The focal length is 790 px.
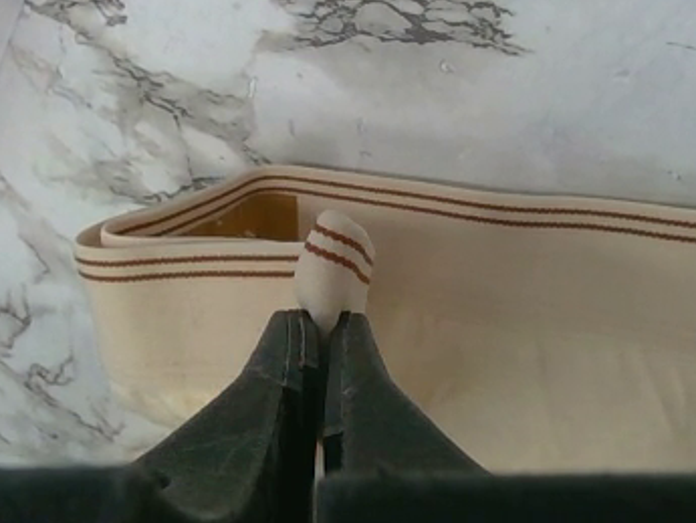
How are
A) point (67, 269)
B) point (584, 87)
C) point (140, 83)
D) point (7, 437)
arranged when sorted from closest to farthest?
1. point (584, 87)
2. point (140, 83)
3. point (67, 269)
4. point (7, 437)

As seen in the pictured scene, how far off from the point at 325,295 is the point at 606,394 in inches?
3.73

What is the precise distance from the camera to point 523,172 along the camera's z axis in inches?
7.69

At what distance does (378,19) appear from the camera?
0.655 feet

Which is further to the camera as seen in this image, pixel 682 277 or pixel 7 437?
pixel 7 437

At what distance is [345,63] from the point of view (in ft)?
0.683

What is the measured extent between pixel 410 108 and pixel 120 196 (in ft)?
0.366

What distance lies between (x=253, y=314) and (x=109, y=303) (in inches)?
1.39

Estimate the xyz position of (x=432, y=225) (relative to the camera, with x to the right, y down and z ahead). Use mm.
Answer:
(22, -10, 206)

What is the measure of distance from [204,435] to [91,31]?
0.636 feet

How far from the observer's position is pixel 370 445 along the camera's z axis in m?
0.084

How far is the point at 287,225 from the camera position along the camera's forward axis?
0.733ft

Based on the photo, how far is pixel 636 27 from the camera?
0.171 meters

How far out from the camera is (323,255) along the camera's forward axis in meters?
0.144

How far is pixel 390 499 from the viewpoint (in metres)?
0.033

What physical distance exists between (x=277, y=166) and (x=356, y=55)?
0.041 meters

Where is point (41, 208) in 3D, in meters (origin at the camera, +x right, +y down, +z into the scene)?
(-0.110, -0.019, 0.284)

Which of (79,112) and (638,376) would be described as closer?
(638,376)

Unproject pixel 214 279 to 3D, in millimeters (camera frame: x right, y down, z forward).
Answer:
(-30, 4, 178)

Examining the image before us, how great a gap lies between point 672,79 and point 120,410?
0.738 feet

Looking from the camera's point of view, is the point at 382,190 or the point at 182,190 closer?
the point at 382,190

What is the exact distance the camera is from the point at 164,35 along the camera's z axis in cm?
23.3

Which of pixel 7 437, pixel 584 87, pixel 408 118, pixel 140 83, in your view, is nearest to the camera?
pixel 584 87
